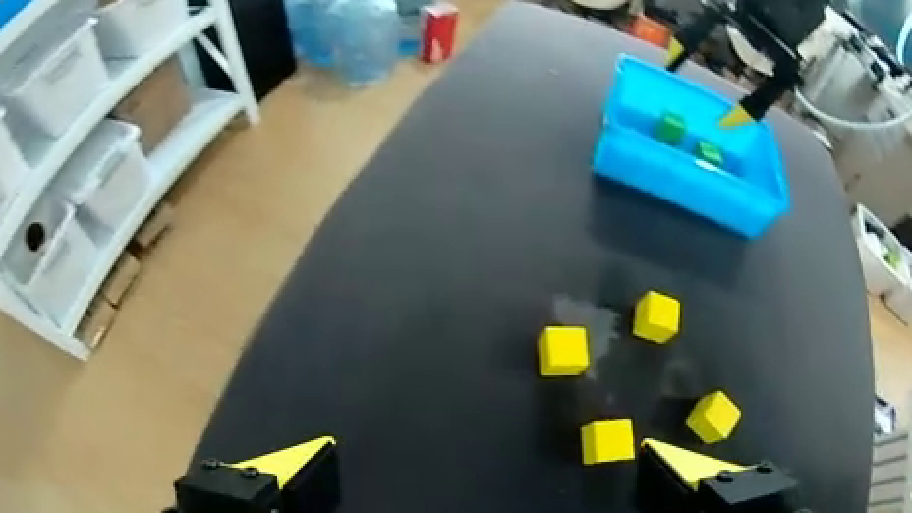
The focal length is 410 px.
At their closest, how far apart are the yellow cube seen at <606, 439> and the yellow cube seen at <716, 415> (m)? 0.07 metres
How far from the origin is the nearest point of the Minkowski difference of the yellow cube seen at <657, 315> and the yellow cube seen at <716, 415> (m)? 0.06 metres
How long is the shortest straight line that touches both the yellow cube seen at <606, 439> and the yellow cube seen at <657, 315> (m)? 0.08 metres
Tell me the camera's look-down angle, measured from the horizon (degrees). 58 deg
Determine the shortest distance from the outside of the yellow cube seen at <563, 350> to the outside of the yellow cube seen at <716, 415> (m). 0.10 metres
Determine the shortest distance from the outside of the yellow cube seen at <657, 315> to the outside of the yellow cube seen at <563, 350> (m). 0.06 metres
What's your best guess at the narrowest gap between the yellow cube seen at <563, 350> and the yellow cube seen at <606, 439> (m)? 0.04 metres
